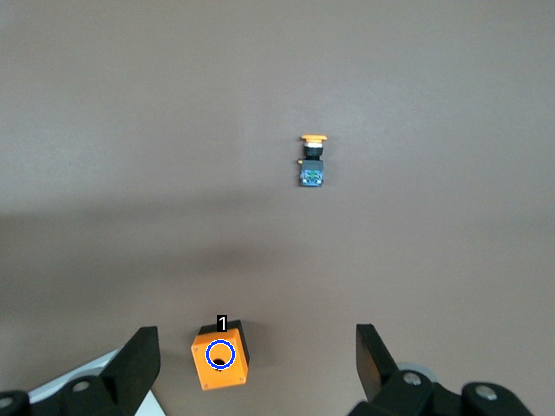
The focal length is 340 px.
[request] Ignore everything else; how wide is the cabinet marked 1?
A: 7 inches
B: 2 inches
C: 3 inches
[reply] C
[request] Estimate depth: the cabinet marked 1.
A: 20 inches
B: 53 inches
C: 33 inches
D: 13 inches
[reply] A
